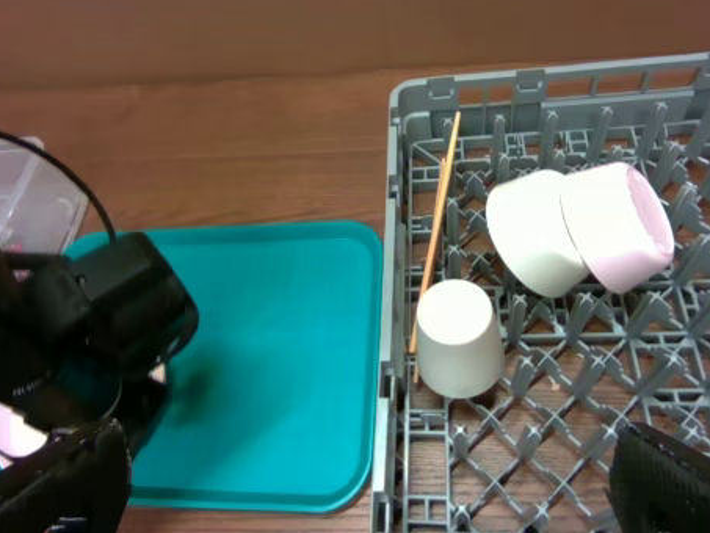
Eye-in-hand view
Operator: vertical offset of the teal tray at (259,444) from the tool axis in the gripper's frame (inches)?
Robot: down 11.2
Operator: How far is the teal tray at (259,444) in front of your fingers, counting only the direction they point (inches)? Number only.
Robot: 11.5
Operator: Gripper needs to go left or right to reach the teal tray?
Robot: left
